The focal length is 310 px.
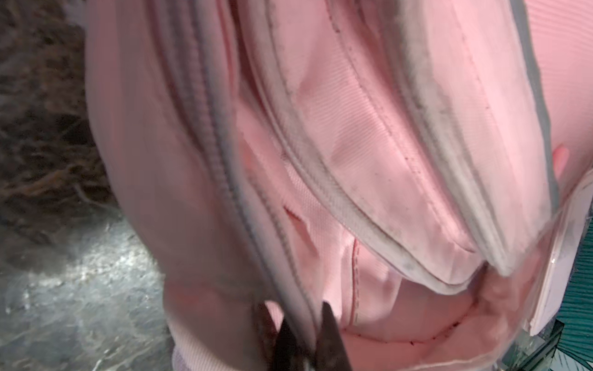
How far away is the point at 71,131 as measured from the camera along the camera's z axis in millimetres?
95

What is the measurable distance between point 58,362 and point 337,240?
10.5 centimetres

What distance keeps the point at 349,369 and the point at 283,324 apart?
20 millimetres

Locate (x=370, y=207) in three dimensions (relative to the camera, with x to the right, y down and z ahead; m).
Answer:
(0.023, 0.006, 0.098)

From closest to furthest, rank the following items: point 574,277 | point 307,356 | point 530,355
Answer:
point 307,356 < point 530,355 < point 574,277

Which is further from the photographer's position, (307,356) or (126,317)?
(126,317)

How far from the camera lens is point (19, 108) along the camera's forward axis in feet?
0.284

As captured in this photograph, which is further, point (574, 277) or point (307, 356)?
point (574, 277)

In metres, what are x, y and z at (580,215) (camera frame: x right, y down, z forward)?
(0.338, 0.032, 0.364)

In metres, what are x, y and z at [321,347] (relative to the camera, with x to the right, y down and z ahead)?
(0.006, 0.035, 0.079)

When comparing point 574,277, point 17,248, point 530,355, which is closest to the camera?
point 17,248

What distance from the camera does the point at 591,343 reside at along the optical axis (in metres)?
0.635

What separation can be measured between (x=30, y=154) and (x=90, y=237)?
0.101ft

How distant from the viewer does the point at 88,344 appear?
0.402 ft

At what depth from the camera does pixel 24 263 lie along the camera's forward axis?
102 millimetres

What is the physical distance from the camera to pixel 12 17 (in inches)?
3.10

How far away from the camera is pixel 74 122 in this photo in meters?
0.095

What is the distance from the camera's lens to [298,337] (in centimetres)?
8.2

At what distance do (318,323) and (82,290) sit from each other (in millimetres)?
83

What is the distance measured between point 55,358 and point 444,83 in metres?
0.149

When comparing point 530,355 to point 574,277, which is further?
point 574,277

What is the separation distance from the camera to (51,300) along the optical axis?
0.361ft
